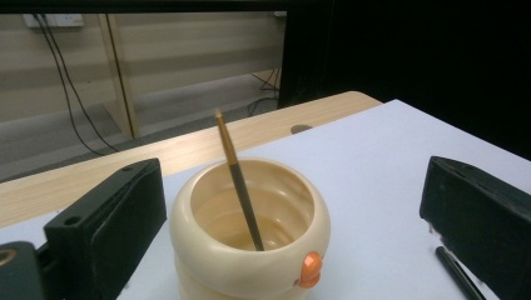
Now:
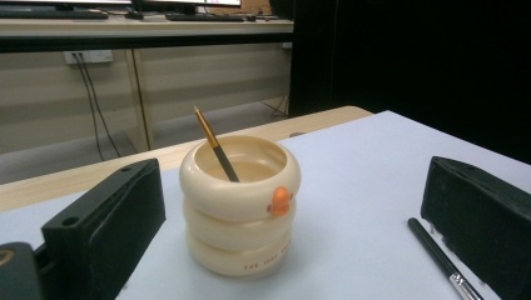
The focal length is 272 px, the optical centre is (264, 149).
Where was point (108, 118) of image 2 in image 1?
[82, 90]
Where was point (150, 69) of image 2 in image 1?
[129, 36]
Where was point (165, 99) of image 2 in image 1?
[147, 70]
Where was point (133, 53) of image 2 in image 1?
[107, 17]
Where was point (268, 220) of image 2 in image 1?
[291, 287]
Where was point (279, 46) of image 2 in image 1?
[271, 14]
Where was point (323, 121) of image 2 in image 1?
[327, 111]
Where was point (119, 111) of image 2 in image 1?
[95, 83]
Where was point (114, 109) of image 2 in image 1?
[89, 80]
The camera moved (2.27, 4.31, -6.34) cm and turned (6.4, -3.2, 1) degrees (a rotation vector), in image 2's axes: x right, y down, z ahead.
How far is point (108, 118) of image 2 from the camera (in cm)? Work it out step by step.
In image 1: (82, 90)
Lens distortion: small
Without the rotation = (82, 90) rotated by (-6.4, 3.2, -1) degrees = (105, 126)
Shift in y = 126 - 118 = 8 px, too small to triangulate
Depth ~ 127.4 cm
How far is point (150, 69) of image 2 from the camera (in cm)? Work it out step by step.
In image 1: (129, 36)
Lens distortion: small
Without the rotation = (129, 36) rotated by (-6.4, 3.2, -1) degrees = (151, 75)
Shift in y = 75 - 69 = 6 px, too small to triangulate
Depth ~ 132.2 cm
